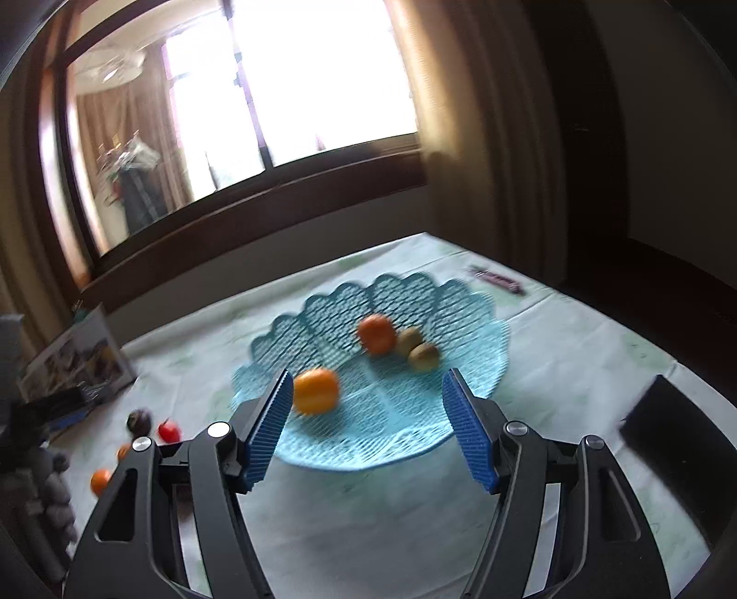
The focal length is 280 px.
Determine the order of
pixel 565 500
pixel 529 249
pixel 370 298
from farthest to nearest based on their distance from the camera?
pixel 529 249
pixel 370 298
pixel 565 500

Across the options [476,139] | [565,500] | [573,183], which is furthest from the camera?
[573,183]

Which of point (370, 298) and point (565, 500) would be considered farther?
point (370, 298)

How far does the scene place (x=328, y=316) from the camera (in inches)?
11.93

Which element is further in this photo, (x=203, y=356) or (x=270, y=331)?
(x=203, y=356)

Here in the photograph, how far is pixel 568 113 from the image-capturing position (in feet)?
2.878

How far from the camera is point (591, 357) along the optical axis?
191 millimetres

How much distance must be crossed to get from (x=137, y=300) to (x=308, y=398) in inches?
30.52

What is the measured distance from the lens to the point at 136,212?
1.237m

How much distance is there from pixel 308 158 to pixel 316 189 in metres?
0.145

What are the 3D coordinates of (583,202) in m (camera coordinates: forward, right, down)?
(1.100, 1.158, -0.531)

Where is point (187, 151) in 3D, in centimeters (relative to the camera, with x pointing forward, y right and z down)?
(67.1, -55.9, -47.8)

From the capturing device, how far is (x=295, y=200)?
71.9 cm

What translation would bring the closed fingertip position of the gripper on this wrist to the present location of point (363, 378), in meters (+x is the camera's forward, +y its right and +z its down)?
(0.125, -0.003, 0.032)

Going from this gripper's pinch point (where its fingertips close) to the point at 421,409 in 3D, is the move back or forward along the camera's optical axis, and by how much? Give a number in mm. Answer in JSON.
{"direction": "forward", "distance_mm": 79}

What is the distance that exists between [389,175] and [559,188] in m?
0.858

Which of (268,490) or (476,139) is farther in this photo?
(476,139)

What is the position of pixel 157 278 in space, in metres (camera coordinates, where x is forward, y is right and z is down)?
(0.654, -0.597, -0.070)

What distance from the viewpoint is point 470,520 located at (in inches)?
4.84

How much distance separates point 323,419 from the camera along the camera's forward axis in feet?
0.722

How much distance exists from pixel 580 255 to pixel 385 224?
47.05 inches

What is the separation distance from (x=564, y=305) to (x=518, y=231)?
2.025ft

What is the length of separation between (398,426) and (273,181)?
79.0 cm

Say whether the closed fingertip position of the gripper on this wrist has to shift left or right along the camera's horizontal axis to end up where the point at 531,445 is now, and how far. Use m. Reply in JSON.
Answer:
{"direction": "right", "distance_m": 0.046}

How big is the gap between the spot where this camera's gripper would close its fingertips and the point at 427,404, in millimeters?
104

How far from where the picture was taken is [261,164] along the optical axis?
0.759 metres

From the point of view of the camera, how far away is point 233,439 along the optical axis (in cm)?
7.0
